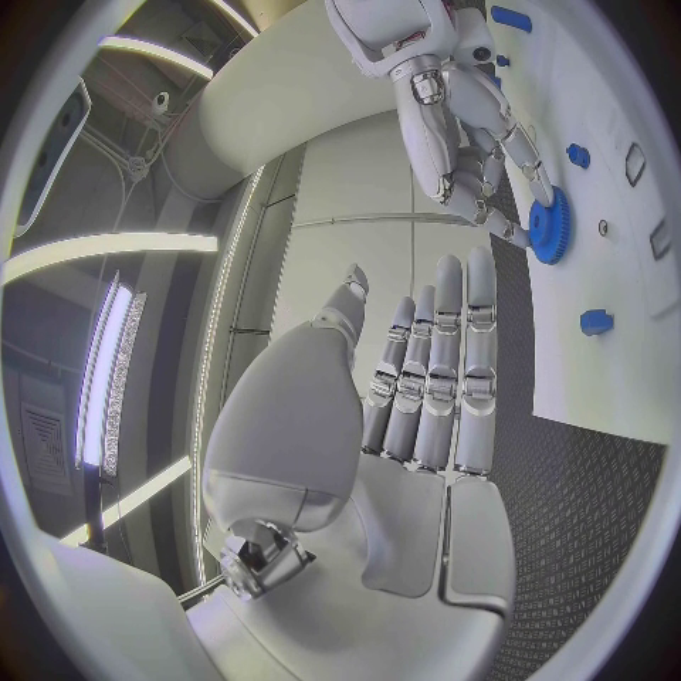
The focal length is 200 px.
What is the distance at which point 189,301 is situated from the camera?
144.1cm

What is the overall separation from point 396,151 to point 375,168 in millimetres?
184

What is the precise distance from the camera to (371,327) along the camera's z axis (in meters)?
0.975

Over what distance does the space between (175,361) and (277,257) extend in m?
1.210

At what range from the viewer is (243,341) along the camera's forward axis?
1.591m

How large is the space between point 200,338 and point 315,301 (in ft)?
3.256

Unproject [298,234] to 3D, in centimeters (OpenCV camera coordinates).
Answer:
(-31.1, -60.2, 121.7)

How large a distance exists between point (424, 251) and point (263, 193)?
1.694 metres

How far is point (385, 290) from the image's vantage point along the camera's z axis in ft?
3.174

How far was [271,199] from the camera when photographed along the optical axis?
167.3 centimetres

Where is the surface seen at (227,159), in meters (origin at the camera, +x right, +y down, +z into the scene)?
(-0.938, -1.195, 1.107)

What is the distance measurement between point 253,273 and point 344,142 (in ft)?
3.935

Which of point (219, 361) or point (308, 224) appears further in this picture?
point (219, 361)

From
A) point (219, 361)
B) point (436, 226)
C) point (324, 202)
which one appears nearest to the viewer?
point (436, 226)

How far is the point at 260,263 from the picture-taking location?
161.7 cm

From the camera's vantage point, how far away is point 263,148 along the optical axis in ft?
3.695

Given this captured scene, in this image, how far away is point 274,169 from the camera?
170.6 centimetres

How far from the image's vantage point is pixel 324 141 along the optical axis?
1.236m

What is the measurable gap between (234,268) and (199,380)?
2.748ft

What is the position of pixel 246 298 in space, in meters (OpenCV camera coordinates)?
(-0.912, -0.342, 1.639)

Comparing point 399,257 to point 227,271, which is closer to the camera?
point 399,257

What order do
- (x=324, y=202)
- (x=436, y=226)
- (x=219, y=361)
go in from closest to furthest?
(x=436, y=226), (x=324, y=202), (x=219, y=361)
